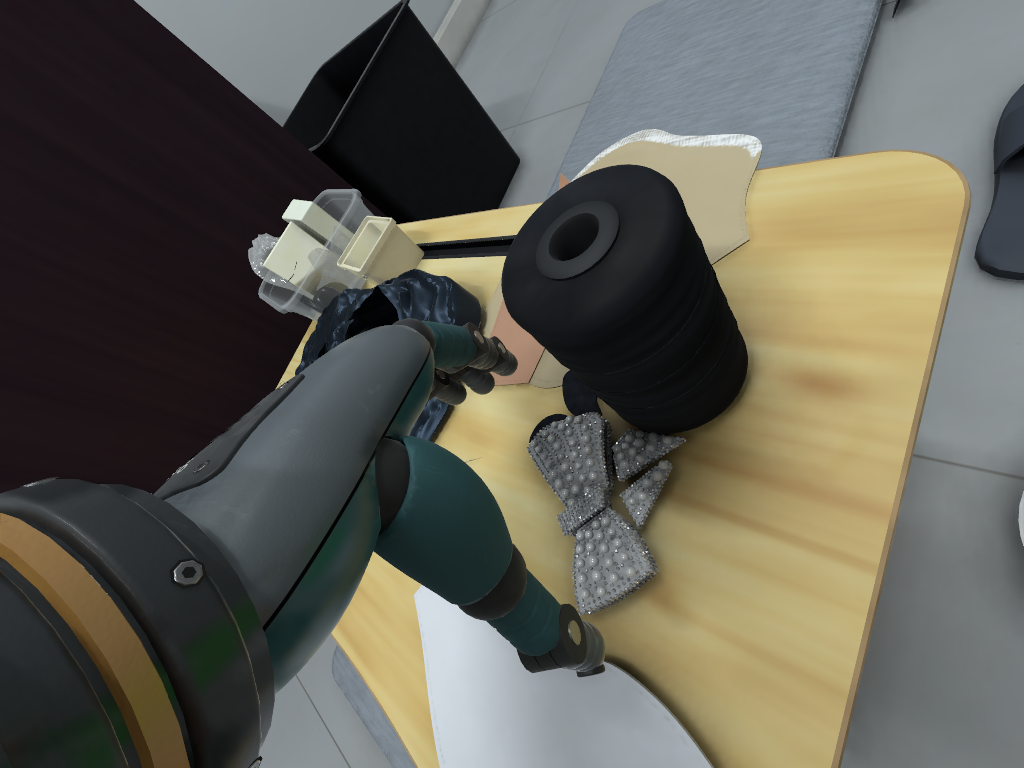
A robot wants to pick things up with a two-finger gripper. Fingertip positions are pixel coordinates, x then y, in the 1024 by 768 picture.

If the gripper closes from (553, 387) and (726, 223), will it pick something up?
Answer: Yes

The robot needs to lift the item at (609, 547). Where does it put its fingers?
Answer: [[523, 354], [738, 254]]

